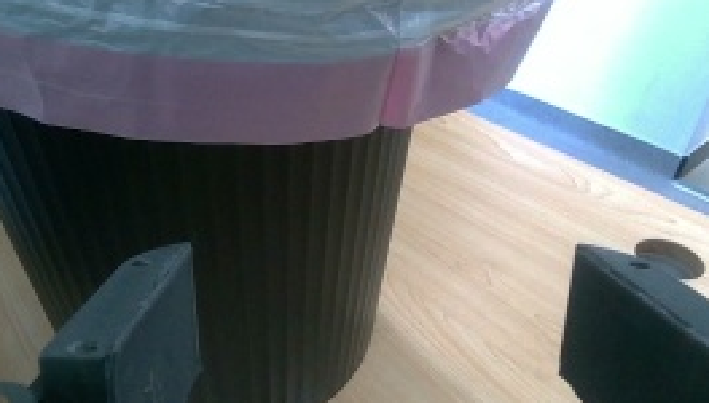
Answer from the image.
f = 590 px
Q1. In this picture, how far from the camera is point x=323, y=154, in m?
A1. Roughly 0.223m.

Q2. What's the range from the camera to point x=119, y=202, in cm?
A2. Roughly 21.1cm from the viewpoint.

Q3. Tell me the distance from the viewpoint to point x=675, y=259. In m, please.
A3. It's about 0.455m away.

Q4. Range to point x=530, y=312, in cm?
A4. I'd say 39.8cm.

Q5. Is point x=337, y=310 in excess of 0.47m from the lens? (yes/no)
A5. no

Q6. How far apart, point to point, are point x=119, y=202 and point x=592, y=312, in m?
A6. approx 0.171m

